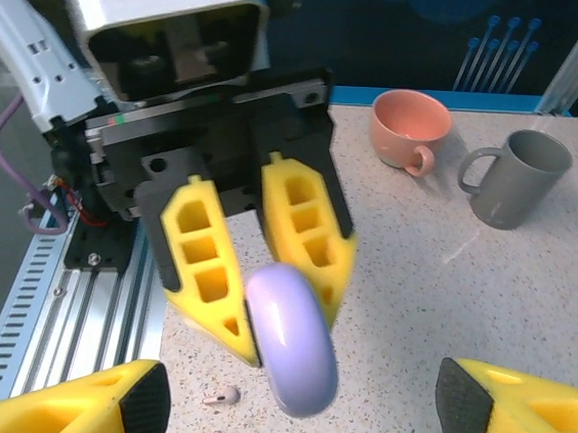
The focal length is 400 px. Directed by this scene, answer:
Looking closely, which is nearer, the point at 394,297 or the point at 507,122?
the point at 394,297

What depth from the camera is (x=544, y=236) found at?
551 millimetres

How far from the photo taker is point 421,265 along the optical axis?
0.506m

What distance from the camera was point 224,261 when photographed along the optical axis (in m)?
0.133

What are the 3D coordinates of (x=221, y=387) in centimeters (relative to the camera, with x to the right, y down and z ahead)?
(-6.7, 17.1, 39.5)

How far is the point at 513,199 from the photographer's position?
0.507 meters

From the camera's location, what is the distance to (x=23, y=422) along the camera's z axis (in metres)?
0.066

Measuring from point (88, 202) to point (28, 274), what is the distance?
0.106 m

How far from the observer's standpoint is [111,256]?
47.2 cm

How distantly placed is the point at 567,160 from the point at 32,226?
659 mm

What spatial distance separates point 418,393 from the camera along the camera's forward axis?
40.4cm

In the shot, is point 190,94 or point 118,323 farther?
point 118,323

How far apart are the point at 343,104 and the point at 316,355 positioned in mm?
659

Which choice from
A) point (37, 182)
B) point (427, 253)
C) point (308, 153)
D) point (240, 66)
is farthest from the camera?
point (37, 182)

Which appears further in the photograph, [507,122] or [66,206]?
[507,122]

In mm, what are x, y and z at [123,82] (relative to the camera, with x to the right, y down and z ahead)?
(-45, -37, 111)

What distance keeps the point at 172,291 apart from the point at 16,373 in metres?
0.372

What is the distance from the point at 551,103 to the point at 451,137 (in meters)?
0.285

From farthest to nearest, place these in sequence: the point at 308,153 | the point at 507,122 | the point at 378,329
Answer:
the point at 507,122, the point at 378,329, the point at 308,153

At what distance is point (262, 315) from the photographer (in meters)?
0.116

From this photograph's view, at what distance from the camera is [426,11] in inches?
26.36

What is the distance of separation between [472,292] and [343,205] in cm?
41.2

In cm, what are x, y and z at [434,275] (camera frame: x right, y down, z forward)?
(18.2, 7.5, 49.7)
